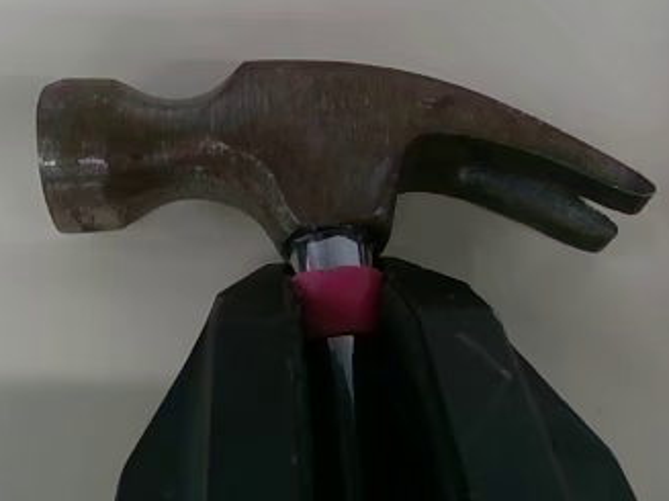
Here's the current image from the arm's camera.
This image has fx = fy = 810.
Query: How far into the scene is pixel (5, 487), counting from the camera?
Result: About 9.7 cm.
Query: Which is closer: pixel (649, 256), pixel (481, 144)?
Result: Pixel (481, 144).
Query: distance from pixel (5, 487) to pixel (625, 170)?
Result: About 8.6 cm.
